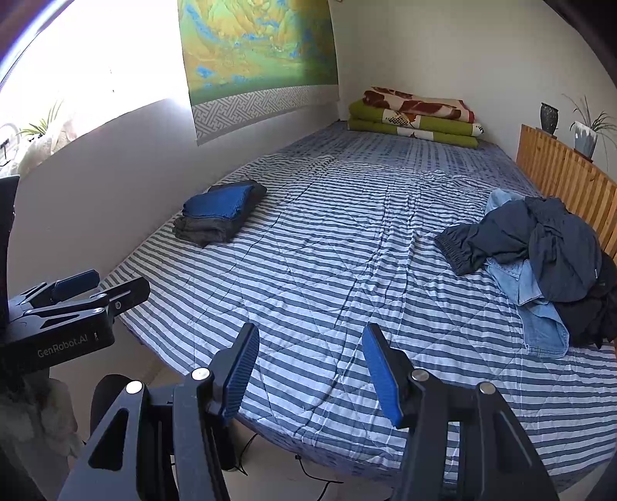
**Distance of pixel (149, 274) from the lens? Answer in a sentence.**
The camera is separated from pixel (149, 274) by 51.6 cm.

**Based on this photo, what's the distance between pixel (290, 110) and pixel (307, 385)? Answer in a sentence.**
The 3D distance between pixel (290, 110) and pixel (307, 385) comes to 132.0 cm.

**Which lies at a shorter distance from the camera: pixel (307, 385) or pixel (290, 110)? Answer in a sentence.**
Of pixel (307, 385) and pixel (290, 110), the lower depth value goes to pixel (307, 385).

